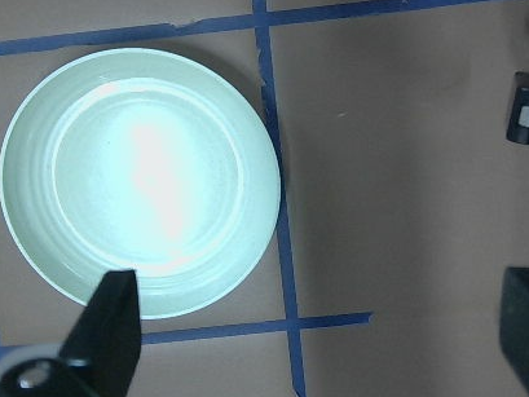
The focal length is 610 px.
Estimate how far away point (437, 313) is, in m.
0.474
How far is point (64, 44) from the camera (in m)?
0.425
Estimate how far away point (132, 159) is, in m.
0.439
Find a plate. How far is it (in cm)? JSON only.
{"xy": [137, 164], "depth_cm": 44.0}
